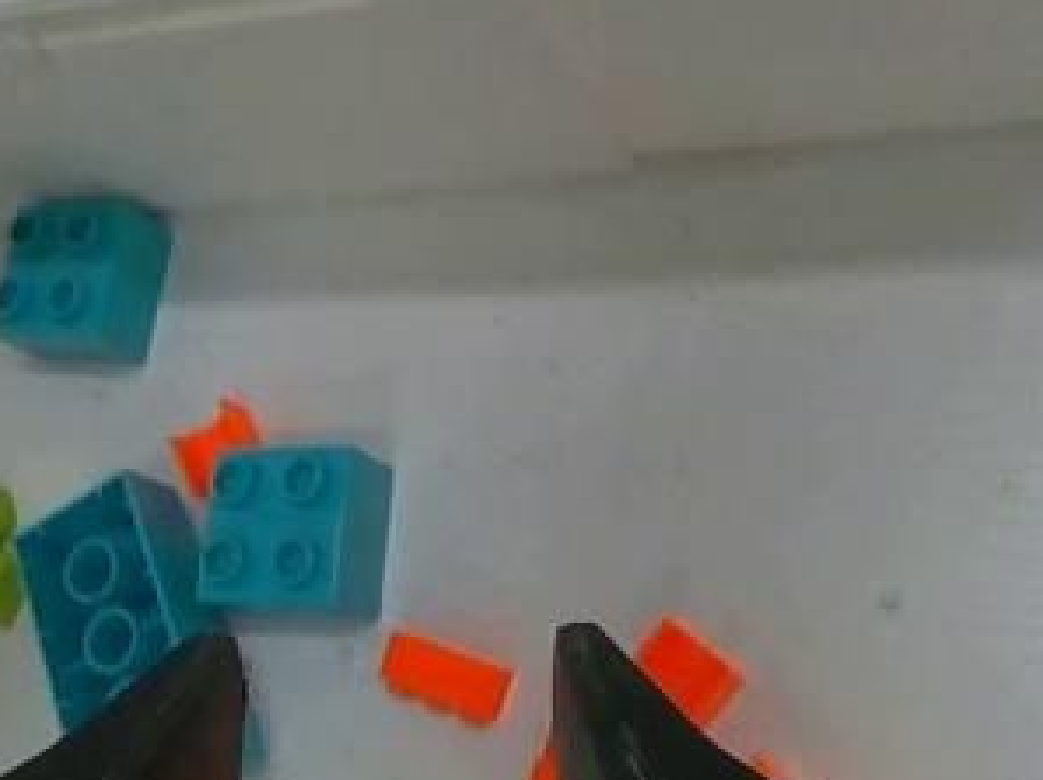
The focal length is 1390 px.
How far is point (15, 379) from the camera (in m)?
0.333
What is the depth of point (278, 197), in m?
0.304
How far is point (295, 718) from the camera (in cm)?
27.7
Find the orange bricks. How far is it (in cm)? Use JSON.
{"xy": [446, 673], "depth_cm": 25.9}
